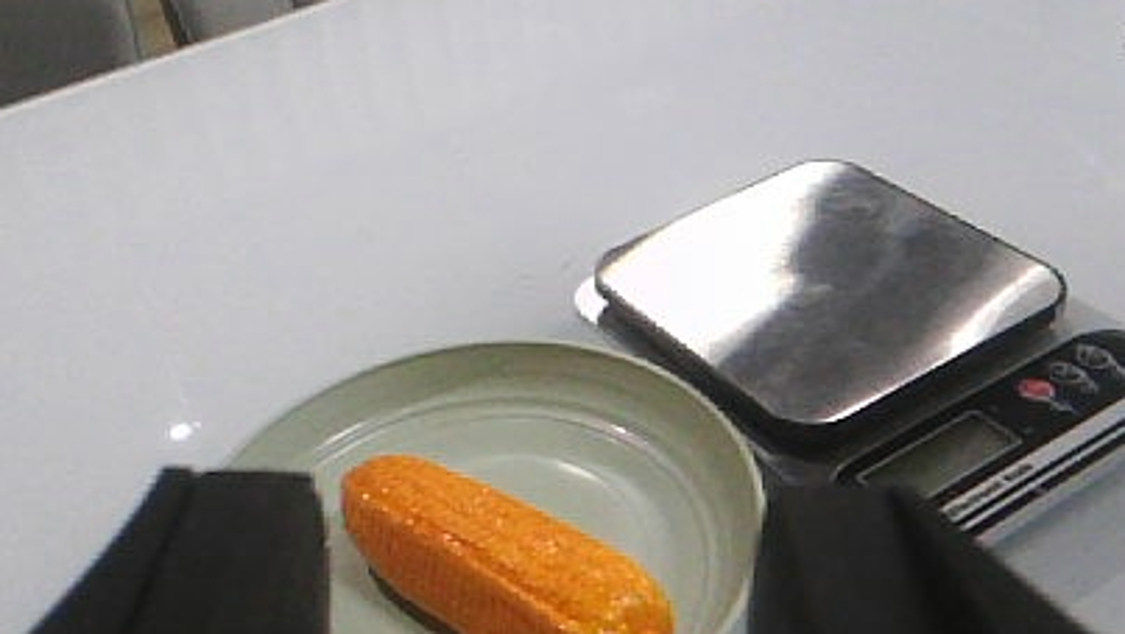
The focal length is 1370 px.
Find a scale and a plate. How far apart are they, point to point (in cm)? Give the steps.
Scale: at (880, 339), depth ≈ 49.4 cm
Plate: at (587, 434), depth ≈ 51.3 cm
Gap across the image ≈ 11.1 cm
Depth gap = 51.3 - 49.4 = 1.9 cm
Straight-line distance = √(gap across the image² + depth gap²) = √(11.1² + 1.9²) = 11.3 cm
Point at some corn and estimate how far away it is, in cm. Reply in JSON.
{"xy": [565, 610], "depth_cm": 39.6}
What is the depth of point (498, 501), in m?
0.443
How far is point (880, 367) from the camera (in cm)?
48.1
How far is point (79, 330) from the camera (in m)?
0.638
